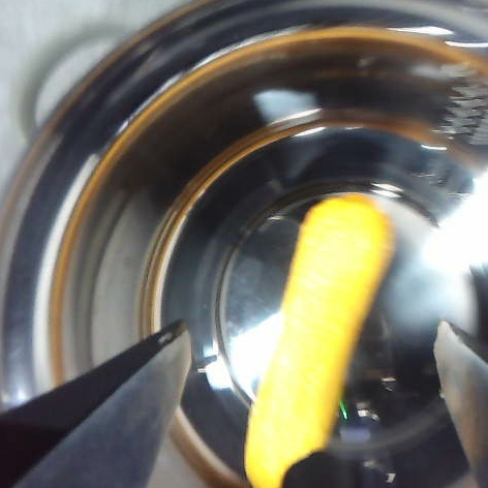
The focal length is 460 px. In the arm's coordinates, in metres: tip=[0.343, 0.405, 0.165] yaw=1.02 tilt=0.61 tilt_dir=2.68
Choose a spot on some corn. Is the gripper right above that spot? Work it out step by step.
Corn: pixel (321, 337)
Going straight down, the gripper lands at: (319, 338)
Gap right in the image ≈ 0.000 m
Gap up in the image ≈ 0.000 m
Image right, in the arm's axes = (cos(yaw), sin(yaw)) = (cos(1.02), sin(1.02)) = (0.523, 0.852)
Image up, in the arm's axes = (-sin(yaw), cos(yaw)) = (-0.852, 0.523)
Move = gap right · image right + gap up · image up = 0.000 · (0.523, 0.852) + 0.000 · (-0.852, 0.523) = (0.000, 0.000) m
New position = tip + move = (0.343, 0.405) + (0.000, 0.000) = (0.343, 0.405) m
Distance to move = √(0.000² + 0.000²) = 0.000 m
Lined up (within 0.02 m)? 0.000 < 0.02, so yes
